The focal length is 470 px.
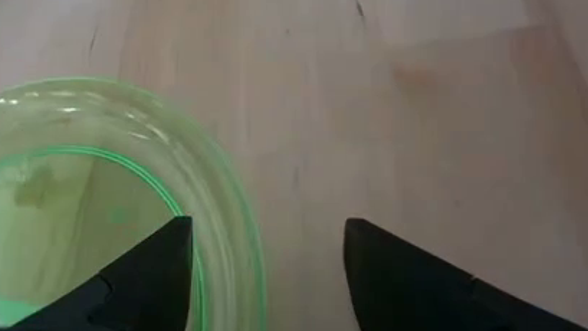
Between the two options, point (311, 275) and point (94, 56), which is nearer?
point (311, 275)

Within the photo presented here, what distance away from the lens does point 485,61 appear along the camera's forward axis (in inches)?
5.18

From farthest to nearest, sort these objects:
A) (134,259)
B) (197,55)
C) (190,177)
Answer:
(197,55)
(190,177)
(134,259)

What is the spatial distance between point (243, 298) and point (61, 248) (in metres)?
0.058

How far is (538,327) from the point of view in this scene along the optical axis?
0.212 ft

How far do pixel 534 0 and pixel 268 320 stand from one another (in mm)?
115

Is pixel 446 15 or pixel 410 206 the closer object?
pixel 410 206

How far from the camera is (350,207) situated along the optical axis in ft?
0.374

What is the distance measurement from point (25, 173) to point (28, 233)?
22 mm

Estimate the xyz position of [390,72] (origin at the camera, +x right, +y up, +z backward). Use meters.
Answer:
(0.026, 0.026, -0.134)

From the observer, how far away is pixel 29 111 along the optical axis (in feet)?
0.486

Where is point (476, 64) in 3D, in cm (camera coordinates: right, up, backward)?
(4.8, 2.7, -13.1)

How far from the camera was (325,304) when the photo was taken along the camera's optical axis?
0.335ft

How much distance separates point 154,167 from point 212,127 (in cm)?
2.1

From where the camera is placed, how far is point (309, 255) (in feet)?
0.354

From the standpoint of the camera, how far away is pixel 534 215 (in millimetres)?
109

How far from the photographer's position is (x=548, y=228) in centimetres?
10.7
